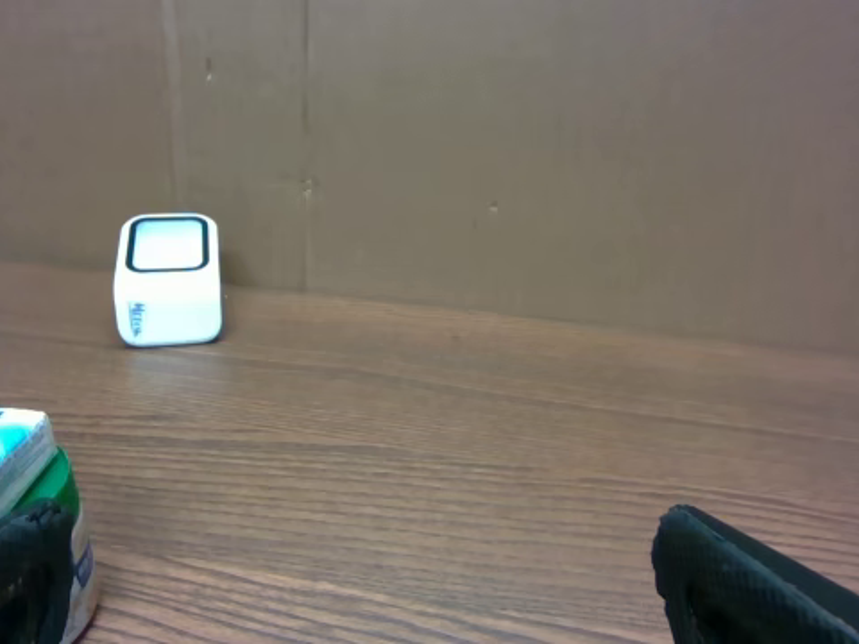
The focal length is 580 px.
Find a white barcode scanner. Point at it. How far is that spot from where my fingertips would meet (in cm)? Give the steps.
Where the fingertips would meet: pixel (376, 532), depth ≈ 9.5 cm
White barcode scanner: pixel (165, 279), depth ≈ 50.7 cm
Forward = object depth - fingertip depth = 50.7 - 9.5 = 41.2 cm
Right of the fingertips ≈ -18.5 cm
Down from the fingertips ≈ -7.0 cm
Distance = sqrt(forward^2 + right^2 + down^2) = sqrt(41.2^2 + (-18.5)^2 + (-7.0)^2) = 45.7 cm
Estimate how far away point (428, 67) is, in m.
0.535
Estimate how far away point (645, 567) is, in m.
0.323
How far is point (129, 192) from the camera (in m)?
0.642
